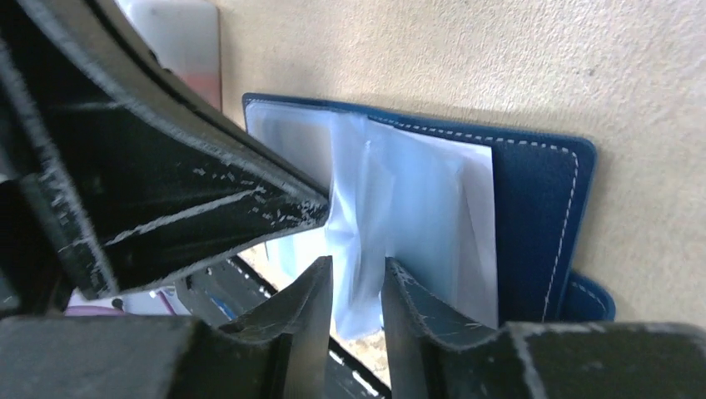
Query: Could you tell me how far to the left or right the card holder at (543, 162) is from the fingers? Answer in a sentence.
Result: Centering the tool tip on the card holder at (543, 162) calls for a sideways translation of 2.0 in right.
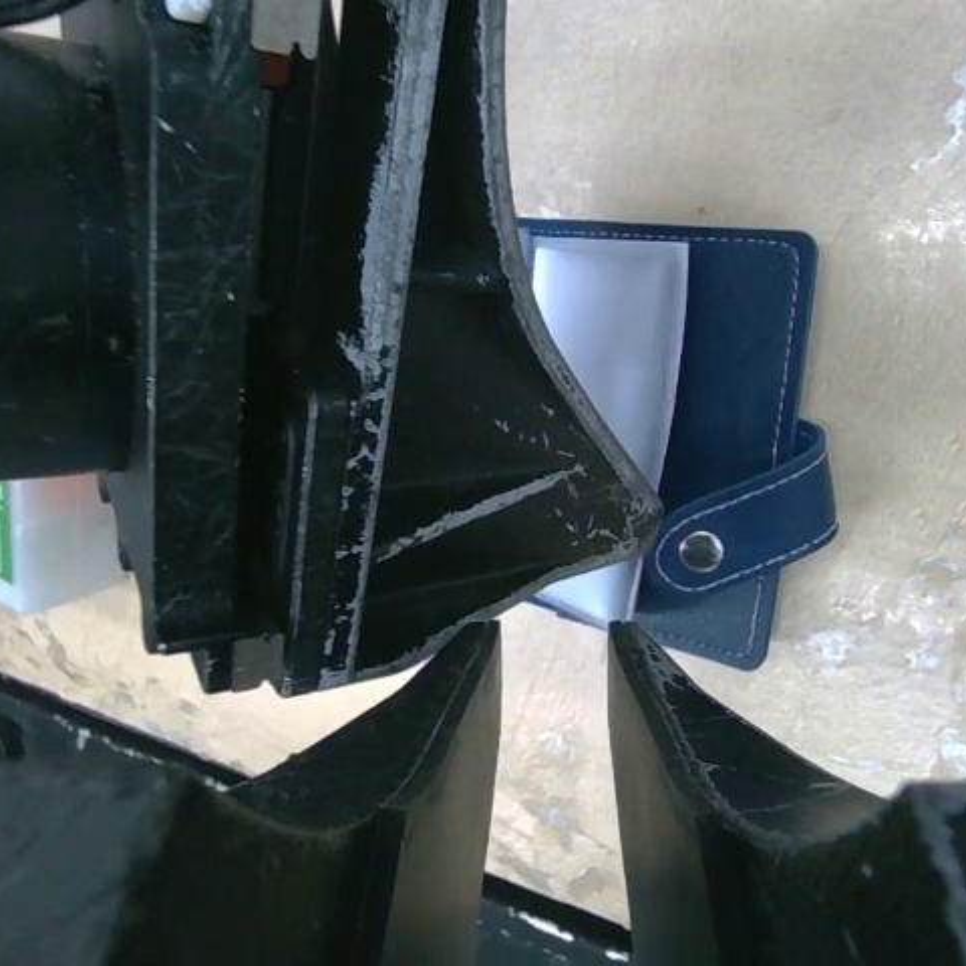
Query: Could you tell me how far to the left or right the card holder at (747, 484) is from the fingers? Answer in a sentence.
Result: Centering the tool tip on the card holder at (747, 484) calls for a sideways translation of 1.7 in right.
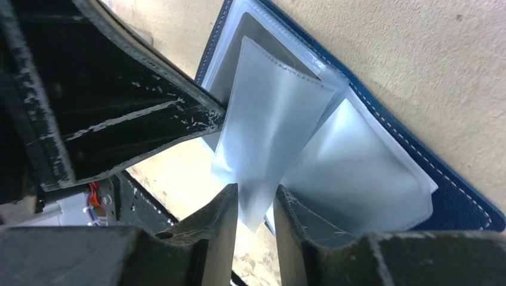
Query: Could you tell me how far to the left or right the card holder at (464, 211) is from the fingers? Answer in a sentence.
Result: Centering the tool tip on the card holder at (464, 211) calls for a sideways translation of 3.2 in right.
